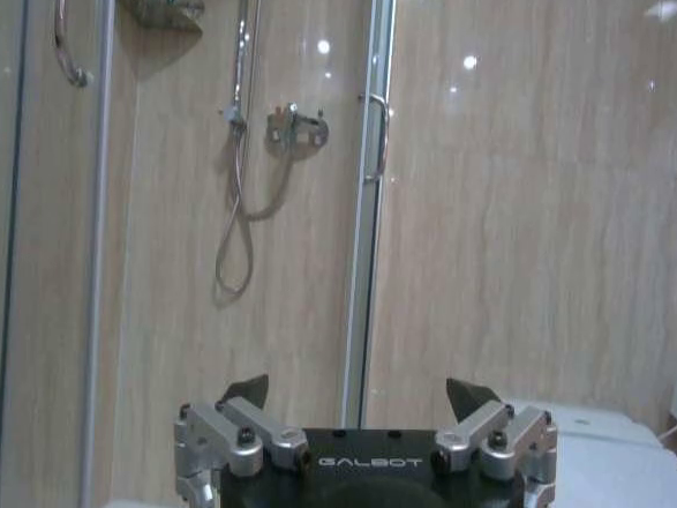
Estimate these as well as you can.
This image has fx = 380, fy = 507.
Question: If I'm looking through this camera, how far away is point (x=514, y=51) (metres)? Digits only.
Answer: 1.233

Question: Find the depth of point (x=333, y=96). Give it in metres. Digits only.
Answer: 1.254

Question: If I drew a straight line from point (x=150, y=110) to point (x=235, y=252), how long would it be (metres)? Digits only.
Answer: 0.455

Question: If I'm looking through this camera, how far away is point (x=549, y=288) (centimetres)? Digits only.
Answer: 122.1

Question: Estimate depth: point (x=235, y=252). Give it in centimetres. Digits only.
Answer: 123.5

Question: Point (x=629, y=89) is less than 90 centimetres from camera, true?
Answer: Nope

